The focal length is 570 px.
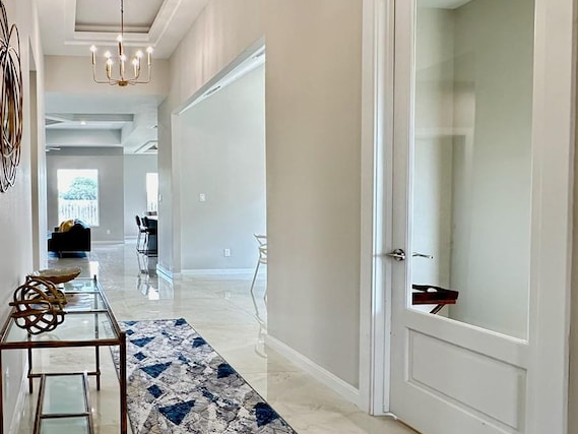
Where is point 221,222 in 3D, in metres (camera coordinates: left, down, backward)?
(1.09, 0.08, -9.31)

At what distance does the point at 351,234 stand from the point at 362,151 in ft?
1.59

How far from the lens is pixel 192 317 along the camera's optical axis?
5.81 meters

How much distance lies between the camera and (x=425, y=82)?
2.95 meters

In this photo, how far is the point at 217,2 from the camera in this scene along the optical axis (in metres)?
5.95

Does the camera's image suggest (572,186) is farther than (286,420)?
No

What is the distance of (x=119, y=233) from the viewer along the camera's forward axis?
1713 centimetres

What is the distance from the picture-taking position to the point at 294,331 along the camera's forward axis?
13.6ft

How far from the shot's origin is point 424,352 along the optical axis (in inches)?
112

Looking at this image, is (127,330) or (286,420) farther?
(127,330)

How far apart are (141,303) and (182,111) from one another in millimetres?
3351

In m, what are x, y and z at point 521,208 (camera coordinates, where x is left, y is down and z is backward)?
(-0.93, -0.03, -2.33)

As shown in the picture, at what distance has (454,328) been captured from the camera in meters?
2.62

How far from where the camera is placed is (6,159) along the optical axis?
8.64 ft

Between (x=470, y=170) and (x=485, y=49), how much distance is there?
1.80ft

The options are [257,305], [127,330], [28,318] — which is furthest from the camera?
[257,305]

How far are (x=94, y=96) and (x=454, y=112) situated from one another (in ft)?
24.0

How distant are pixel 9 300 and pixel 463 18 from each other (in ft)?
8.49

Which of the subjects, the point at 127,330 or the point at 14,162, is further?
the point at 127,330

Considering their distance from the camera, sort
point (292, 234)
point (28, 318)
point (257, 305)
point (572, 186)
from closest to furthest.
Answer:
point (572, 186)
point (28, 318)
point (292, 234)
point (257, 305)

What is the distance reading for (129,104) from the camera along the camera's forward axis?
9745 millimetres

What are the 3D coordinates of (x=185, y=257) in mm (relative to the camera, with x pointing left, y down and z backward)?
(1653, 648, -9138)

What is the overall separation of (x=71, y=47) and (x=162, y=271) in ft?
12.3
